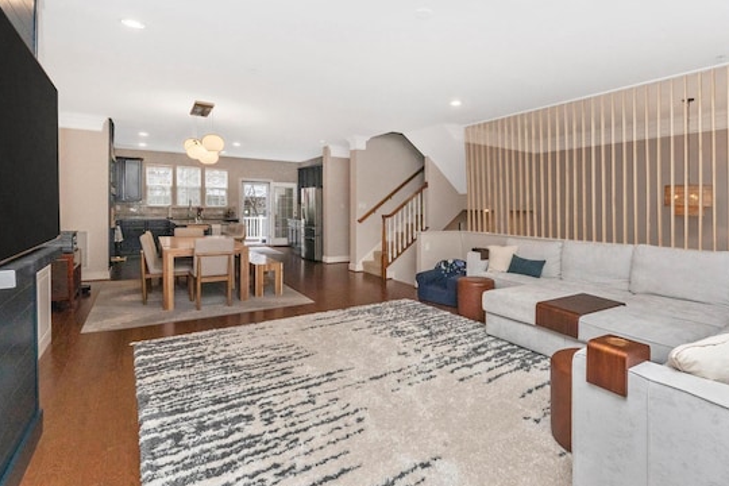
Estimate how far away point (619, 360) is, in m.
1.444
